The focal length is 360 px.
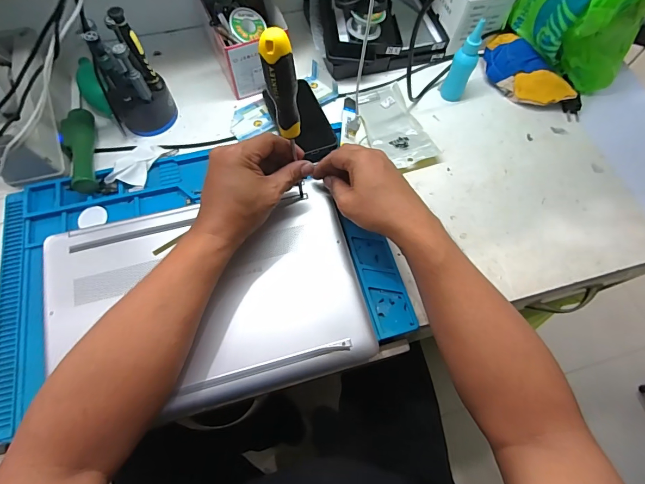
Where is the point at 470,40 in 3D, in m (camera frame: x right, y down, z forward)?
(0.207, -0.283, 0.509)

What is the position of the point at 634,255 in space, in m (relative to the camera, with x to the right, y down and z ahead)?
(0.413, 0.018, 0.480)

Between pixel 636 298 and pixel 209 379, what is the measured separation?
1.40 m

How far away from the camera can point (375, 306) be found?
1.467ft

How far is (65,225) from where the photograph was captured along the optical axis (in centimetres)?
48.2

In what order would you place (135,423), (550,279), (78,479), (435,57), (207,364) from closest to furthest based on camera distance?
(78,479)
(135,423)
(207,364)
(550,279)
(435,57)

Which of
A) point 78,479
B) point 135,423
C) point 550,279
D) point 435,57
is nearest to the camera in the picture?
point 78,479

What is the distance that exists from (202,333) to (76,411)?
5.33 inches

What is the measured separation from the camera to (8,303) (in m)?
0.44

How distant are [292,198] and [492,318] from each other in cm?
27.2

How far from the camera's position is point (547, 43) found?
0.55m

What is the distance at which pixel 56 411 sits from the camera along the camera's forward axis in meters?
0.29

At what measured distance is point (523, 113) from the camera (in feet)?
1.92

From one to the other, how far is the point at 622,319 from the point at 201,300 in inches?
55.01

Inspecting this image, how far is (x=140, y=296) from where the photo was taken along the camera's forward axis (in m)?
0.35

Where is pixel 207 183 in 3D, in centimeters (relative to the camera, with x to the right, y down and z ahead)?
(-12.2, -6.2, 38.3)

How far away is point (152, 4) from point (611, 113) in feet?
2.58

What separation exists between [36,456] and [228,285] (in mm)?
216

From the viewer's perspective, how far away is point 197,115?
0.57 m

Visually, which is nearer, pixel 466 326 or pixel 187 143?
pixel 466 326

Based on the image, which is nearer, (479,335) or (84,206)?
(479,335)

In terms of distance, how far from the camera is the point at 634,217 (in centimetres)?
49.7

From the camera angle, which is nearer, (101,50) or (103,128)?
(101,50)
